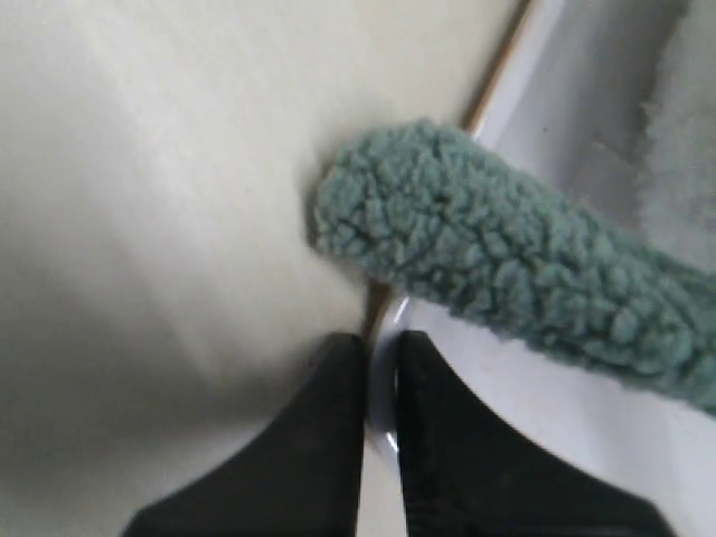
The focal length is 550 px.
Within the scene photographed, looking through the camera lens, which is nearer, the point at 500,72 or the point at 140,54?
the point at 140,54

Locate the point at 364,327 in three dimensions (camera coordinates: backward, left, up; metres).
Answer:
(-0.123, -0.002, -0.018)

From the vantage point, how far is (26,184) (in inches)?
3.45

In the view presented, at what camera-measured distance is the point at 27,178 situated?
8.7cm

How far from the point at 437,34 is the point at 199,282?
72 mm

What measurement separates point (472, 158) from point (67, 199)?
0.07 m

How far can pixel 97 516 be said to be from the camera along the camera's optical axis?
103 mm

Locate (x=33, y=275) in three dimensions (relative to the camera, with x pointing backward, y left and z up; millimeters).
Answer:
(-91, 53, -5)

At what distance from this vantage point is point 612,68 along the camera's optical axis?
139mm

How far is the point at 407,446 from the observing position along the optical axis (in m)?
0.09

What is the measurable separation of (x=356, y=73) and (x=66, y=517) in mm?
99

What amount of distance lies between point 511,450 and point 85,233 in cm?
7.4

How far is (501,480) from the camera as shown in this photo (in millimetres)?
62

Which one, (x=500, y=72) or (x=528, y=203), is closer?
(x=528, y=203)

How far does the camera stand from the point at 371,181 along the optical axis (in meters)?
0.10

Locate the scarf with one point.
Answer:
(503, 269)

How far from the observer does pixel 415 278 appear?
97 millimetres

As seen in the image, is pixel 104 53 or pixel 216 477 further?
pixel 104 53

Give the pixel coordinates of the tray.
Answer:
(548, 403)
